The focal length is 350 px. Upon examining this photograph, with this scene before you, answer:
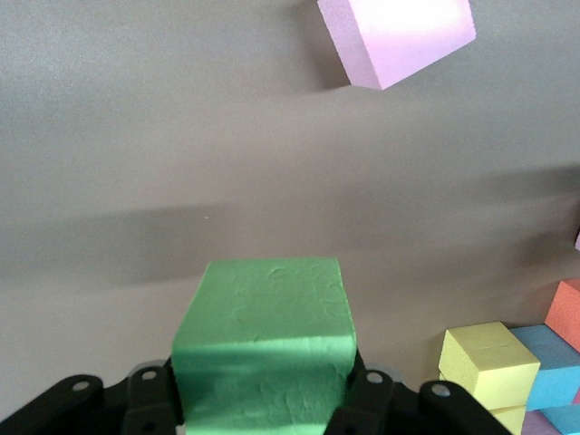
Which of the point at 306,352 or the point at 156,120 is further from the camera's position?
the point at 156,120

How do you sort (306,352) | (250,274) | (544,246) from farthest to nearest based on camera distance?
(544,246) > (250,274) > (306,352)

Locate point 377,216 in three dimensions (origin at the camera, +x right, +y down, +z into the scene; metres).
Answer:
(0.074, -0.005, 0.308)

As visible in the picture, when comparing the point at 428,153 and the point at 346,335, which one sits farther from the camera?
the point at 428,153

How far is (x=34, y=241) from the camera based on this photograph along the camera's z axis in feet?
0.900

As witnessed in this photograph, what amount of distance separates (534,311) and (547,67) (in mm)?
258

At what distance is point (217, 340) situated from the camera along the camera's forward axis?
0.368ft

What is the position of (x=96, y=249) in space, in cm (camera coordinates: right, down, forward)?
(-16.0, 2.3, 28.4)

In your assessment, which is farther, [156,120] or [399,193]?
[399,193]

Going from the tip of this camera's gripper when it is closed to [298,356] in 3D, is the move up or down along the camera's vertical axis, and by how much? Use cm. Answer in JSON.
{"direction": "up", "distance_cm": 1.9}

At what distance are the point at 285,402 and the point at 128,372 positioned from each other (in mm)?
289

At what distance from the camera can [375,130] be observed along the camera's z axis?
0.275 meters

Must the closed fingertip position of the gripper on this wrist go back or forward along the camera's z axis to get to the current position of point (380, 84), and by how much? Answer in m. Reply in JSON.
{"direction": "forward", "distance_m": 0.039}

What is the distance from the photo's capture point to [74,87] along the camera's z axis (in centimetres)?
23.4

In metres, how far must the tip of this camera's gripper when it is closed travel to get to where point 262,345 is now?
0.058

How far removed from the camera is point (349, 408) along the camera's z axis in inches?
3.62

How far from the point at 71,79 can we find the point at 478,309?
419 mm

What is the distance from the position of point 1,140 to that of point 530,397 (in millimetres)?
522

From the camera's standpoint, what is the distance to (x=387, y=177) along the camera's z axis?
293 mm

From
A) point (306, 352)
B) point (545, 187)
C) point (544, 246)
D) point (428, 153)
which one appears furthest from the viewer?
point (544, 246)

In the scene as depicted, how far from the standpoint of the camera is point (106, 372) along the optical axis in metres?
0.339

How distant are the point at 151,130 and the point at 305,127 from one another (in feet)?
0.370

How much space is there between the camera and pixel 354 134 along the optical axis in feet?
0.900

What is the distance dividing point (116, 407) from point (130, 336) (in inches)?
9.74

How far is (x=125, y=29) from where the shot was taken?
22.4 cm

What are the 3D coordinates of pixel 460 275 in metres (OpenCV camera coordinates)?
(0.168, 0.054, 0.350)

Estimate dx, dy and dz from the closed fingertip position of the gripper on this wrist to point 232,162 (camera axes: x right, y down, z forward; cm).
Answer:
(-3.6, -10.7, 10.6)
